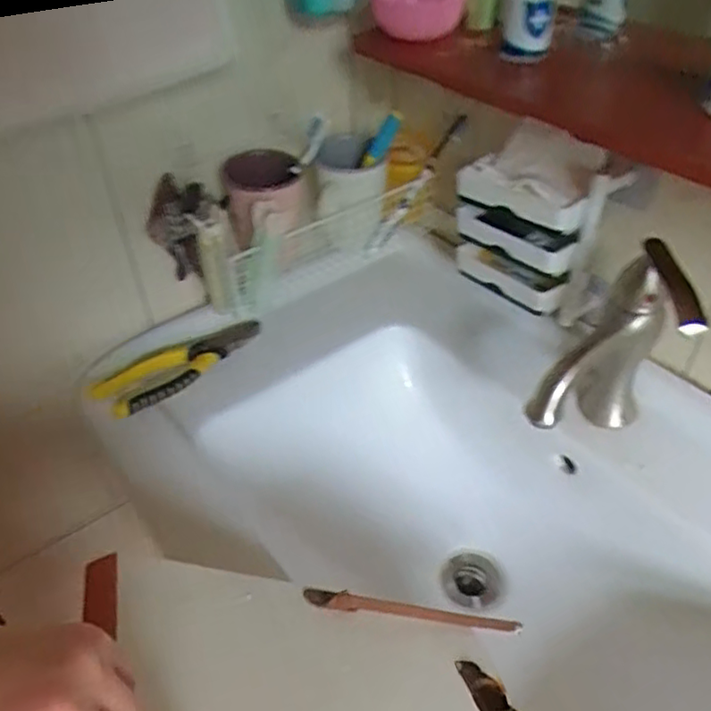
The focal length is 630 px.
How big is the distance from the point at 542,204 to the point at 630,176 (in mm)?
74

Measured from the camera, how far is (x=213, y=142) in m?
0.645

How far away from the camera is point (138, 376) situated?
63.3 cm

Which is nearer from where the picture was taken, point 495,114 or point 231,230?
point 231,230

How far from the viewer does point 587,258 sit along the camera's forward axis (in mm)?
595

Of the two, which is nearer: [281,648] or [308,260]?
[281,648]

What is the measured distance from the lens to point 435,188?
0.669m

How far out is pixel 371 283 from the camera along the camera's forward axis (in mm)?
743

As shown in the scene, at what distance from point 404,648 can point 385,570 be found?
22.6 cm

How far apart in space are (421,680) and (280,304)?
0.412m

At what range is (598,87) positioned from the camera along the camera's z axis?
1.675 feet

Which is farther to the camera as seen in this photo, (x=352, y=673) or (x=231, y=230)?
(x=231, y=230)

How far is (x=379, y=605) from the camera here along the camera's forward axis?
454 millimetres

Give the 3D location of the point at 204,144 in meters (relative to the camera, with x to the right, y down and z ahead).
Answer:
(-0.151, -0.211, 0.633)

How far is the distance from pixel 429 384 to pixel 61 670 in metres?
0.493

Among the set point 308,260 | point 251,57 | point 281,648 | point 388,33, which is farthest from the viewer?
point 308,260

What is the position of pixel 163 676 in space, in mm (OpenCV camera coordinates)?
(-113, 189, 372)

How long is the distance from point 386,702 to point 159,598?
15.8 centimetres

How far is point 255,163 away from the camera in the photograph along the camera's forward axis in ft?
2.037

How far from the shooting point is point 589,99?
52.0 cm

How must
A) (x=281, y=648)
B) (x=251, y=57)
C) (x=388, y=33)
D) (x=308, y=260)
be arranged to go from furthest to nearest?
(x=308, y=260), (x=388, y=33), (x=251, y=57), (x=281, y=648)

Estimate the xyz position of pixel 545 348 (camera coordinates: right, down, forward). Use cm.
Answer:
(19.2, -0.7, 64.2)

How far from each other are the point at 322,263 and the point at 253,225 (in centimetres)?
13.5
